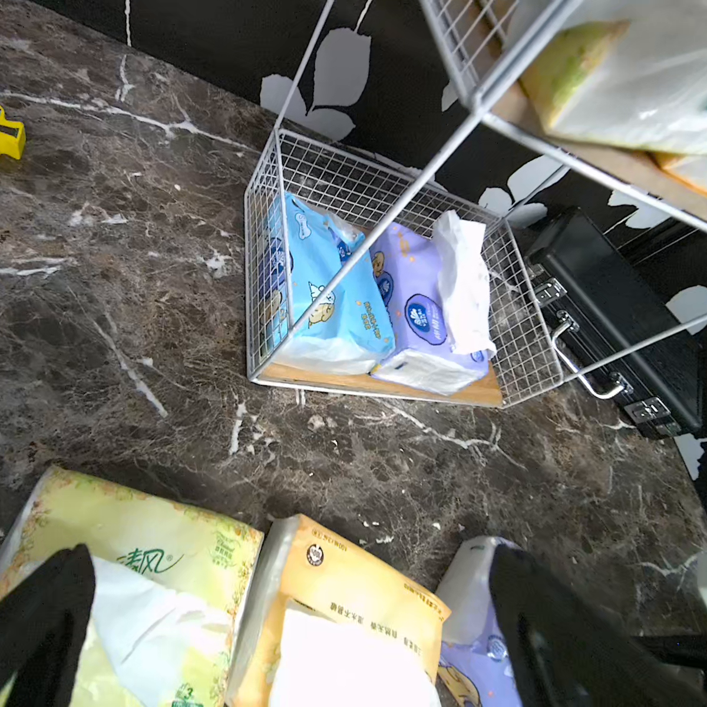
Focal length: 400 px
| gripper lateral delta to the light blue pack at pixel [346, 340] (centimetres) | 4 right |
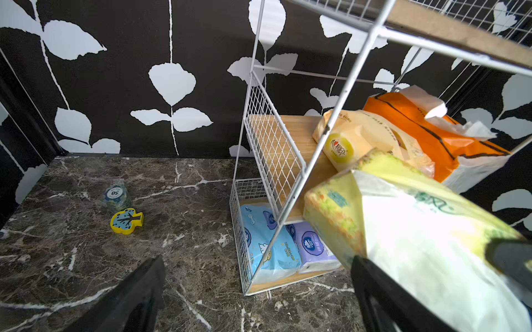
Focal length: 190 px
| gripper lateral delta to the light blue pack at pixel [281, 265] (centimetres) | 4 right |
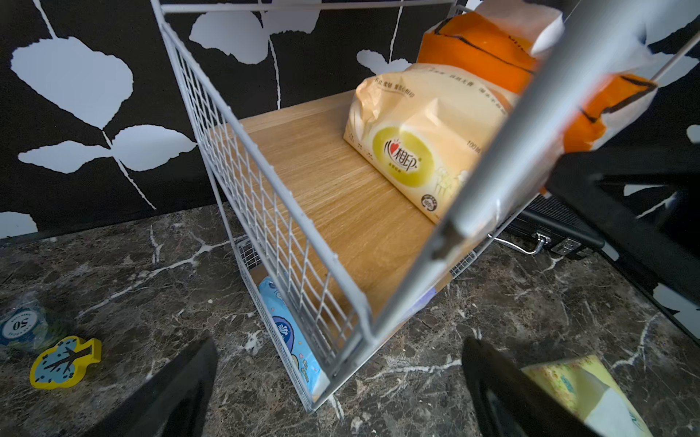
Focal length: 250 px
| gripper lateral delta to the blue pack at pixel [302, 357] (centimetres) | 5 left |
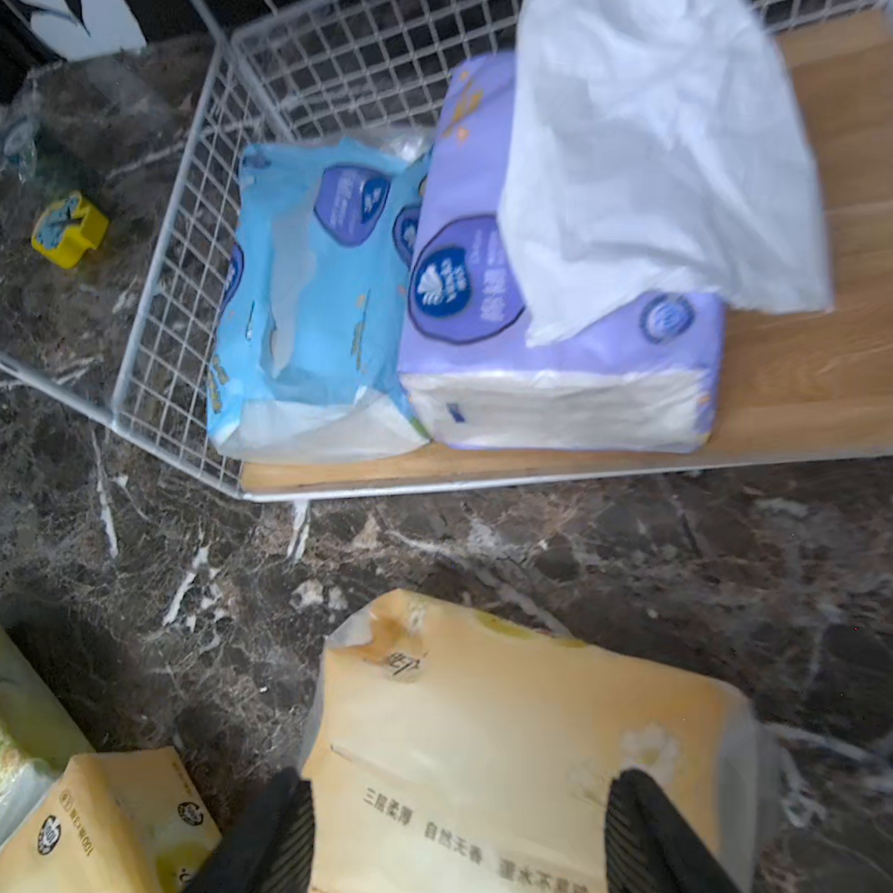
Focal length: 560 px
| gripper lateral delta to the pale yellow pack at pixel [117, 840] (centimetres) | 11 left |
